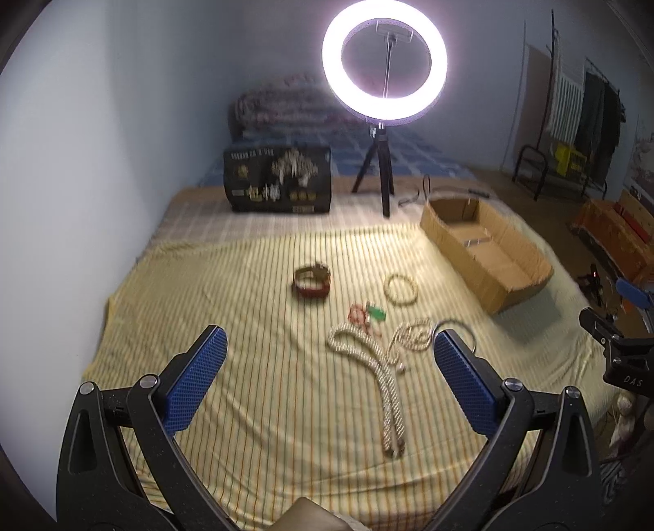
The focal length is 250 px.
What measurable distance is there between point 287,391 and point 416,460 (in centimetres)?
16.9

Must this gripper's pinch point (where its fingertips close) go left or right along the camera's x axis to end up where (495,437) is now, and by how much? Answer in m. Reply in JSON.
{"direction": "right", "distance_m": 0.045}

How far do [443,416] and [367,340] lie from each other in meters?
0.142

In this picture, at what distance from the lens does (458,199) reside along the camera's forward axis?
494 millimetres

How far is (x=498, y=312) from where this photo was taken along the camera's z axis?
33.3cm

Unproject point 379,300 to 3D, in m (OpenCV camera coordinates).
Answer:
(0.076, 0.063, 0.363)

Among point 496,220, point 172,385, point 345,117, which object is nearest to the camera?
point 172,385

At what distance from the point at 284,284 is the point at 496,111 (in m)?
2.236

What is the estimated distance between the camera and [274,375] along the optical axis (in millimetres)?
275

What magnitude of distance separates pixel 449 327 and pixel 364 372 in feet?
0.468

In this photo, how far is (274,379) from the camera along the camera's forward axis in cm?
27.1

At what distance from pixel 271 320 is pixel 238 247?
18.0cm

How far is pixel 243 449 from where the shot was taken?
0.664ft

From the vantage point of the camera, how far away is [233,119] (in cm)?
110.0

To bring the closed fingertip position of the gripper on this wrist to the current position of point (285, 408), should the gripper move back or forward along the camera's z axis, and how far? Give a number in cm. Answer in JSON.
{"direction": "forward", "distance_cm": 11.5}

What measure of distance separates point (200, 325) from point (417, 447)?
12.66 inches

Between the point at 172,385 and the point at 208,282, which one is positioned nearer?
the point at 172,385

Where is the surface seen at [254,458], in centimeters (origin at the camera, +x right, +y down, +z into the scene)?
(-7.8, 21.2, 19.6)

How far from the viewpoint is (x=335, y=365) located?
0.944ft

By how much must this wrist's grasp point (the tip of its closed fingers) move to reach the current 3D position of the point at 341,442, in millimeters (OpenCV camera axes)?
(15, 162, 85)

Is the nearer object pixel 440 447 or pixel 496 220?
pixel 440 447

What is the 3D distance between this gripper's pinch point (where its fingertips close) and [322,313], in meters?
0.221

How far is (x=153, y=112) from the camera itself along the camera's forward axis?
0.428 m

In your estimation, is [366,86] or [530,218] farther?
[530,218]

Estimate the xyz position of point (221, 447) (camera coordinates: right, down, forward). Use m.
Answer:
(-0.116, 0.207, 0.200)

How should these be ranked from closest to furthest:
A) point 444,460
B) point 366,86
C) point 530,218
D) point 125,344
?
point 444,460 → point 125,344 → point 366,86 → point 530,218

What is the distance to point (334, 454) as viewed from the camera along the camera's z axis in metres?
0.205
